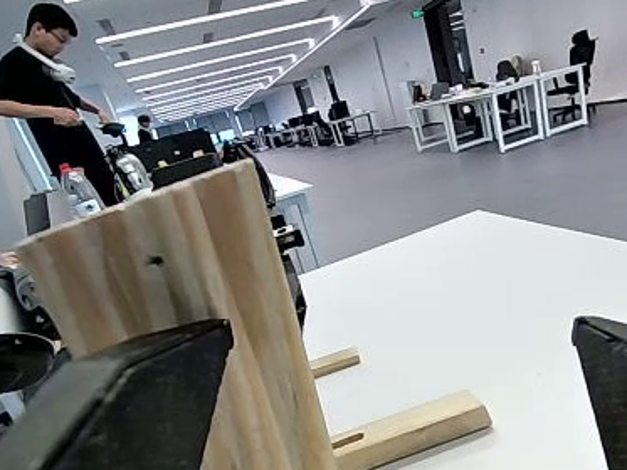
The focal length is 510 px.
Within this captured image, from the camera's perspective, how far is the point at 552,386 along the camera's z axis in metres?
0.384

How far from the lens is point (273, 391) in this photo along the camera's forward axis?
12.1 centimetres

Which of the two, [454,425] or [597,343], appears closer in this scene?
[597,343]

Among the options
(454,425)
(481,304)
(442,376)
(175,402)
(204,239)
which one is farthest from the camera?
(481,304)

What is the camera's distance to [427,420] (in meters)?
0.367

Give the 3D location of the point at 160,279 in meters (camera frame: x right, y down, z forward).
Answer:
(-0.030, 0.009, 0.108)

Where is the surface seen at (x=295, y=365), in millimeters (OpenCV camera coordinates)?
(-5, 32, 123)

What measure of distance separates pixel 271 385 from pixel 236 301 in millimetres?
24

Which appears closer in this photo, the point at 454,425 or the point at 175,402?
the point at 175,402

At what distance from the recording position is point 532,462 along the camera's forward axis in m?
0.314

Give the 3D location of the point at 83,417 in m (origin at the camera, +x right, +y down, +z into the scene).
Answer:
(-0.028, 0.023, 0.065)

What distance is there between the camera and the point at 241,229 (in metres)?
0.112

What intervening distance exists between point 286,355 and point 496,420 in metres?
0.311

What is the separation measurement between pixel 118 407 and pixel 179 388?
0.016 metres

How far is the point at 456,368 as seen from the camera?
1.514 feet

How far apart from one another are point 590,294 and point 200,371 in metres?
0.525

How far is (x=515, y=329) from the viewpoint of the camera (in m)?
0.494

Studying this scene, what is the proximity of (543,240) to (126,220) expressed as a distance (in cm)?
70.9

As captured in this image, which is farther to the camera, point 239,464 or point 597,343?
point 239,464

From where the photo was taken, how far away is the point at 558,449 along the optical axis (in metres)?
0.316

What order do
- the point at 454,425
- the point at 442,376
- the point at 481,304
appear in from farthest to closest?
the point at 481,304 → the point at 442,376 → the point at 454,425

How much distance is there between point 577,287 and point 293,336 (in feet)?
1.685

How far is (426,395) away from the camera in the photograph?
43.8 centimetres
